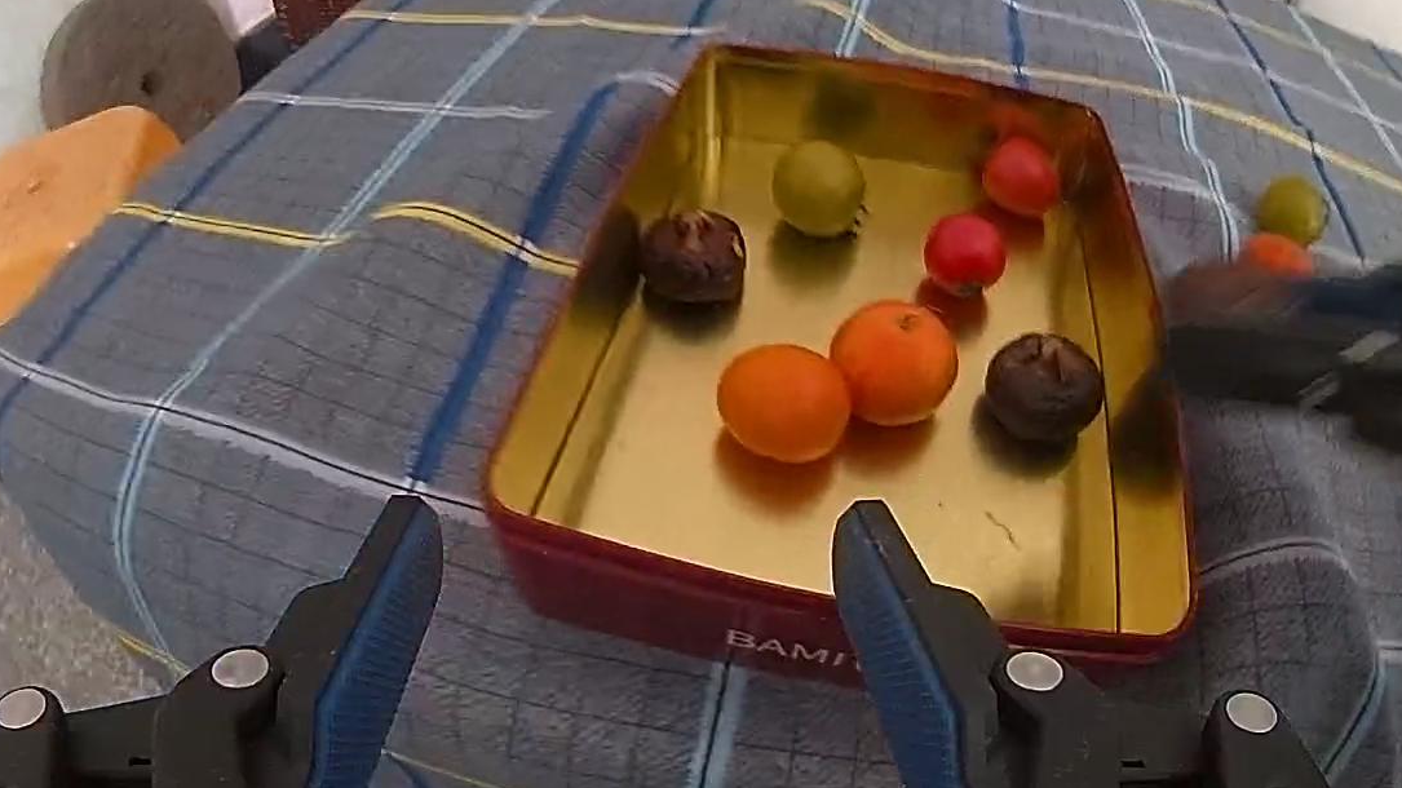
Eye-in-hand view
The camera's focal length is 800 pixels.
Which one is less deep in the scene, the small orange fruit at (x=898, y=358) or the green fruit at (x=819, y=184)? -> The small orange fruit
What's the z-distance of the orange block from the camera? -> 26.1 inches
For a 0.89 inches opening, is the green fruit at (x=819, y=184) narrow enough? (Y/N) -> N
